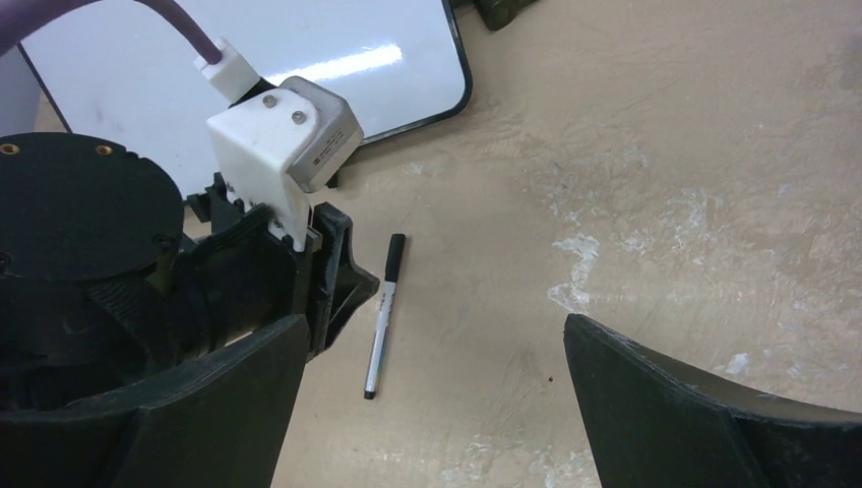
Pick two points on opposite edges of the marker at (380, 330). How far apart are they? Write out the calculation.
True span ≈ 14.1 cm
Opposite edges: (368, 399), (399, 234)
Span in pixels = √((399 - 368)² + (399 - 234)²) = 168 px
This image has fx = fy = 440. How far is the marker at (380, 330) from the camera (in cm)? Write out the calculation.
Depth = focal length × true span / span in pixels = 440 × 14.1 / 168 = 36.9 cm
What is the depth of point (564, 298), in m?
0.33
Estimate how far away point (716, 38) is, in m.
0.31
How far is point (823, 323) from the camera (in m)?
0.27
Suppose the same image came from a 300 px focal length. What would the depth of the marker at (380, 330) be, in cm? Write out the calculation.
Depth = focal length × true span / span in pixels = 300 × 14.1 / 168 = 25.2 cm
